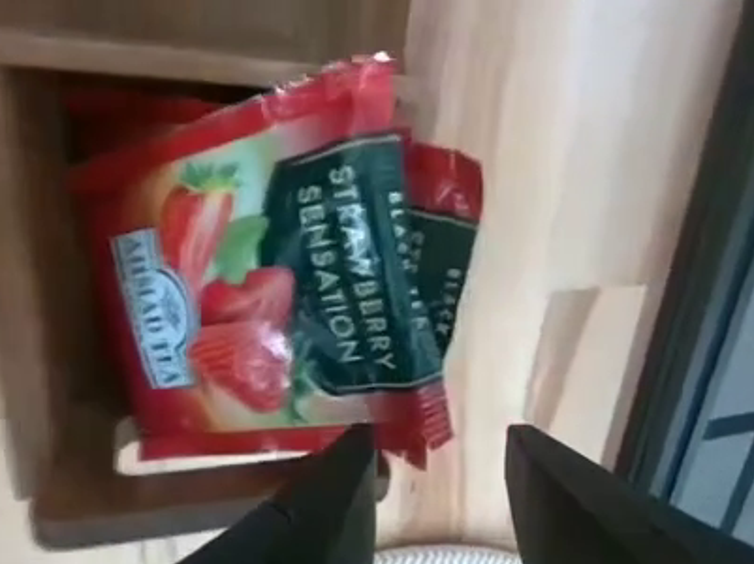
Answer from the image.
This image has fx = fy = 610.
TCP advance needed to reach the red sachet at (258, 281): 0.6 centimetres
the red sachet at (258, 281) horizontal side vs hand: Left
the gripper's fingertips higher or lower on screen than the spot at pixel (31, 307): Lower
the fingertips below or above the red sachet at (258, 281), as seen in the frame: Below
